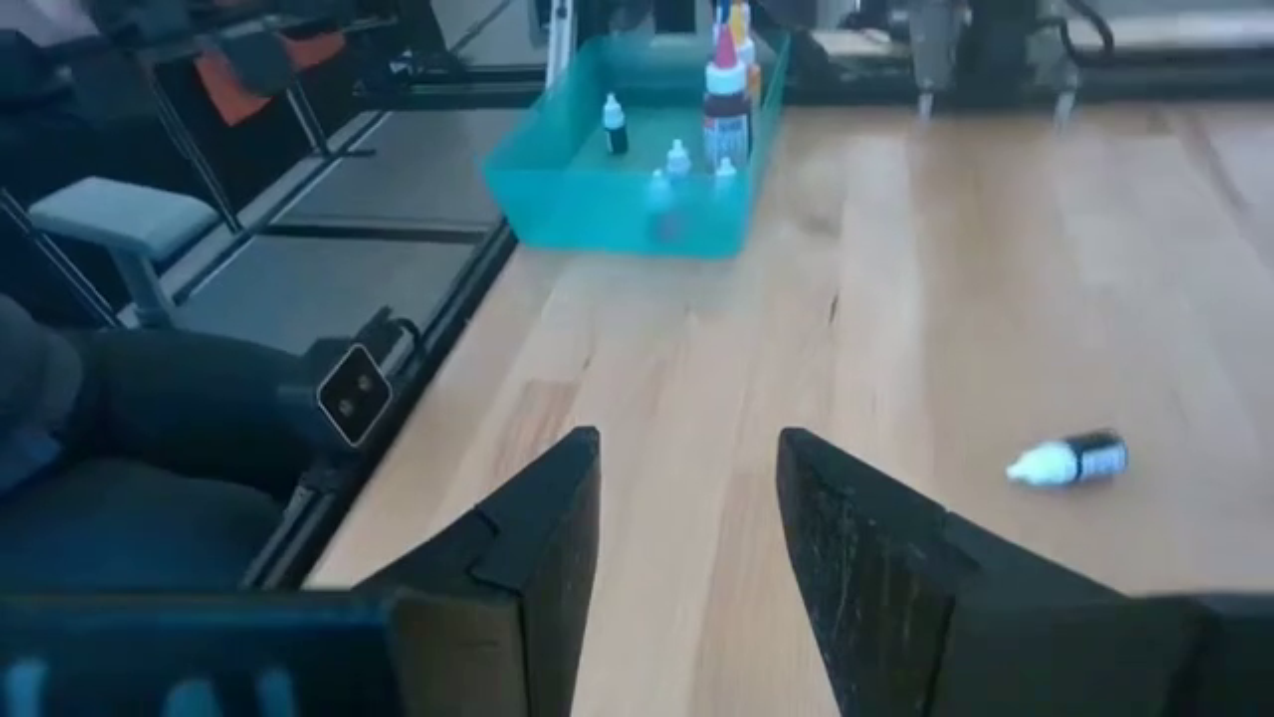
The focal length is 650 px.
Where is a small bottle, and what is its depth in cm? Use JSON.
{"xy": [1077, 459], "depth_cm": 28.0}
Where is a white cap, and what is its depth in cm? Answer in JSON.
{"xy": [612, 112], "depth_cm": 54.7}
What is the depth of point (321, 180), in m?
2.480
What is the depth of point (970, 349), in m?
0.354
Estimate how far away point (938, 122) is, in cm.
54.5
